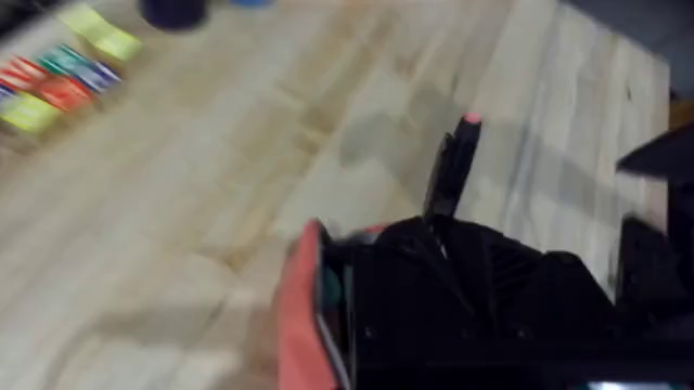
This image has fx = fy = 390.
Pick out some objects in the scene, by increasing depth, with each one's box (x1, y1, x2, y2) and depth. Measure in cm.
- colorful small box: [0, 92, 61, 135], 32.4 cm
- colorful small box: [0, 57, 49, 91], 33.8 cm
- colorful small box: [37, 77, 92, 112], 34.1 cm
- colorful small box: [37, 44, 91, 75], 35.4 cm
- colorful small box: [73, 63, 121, 94], 35.7 cm

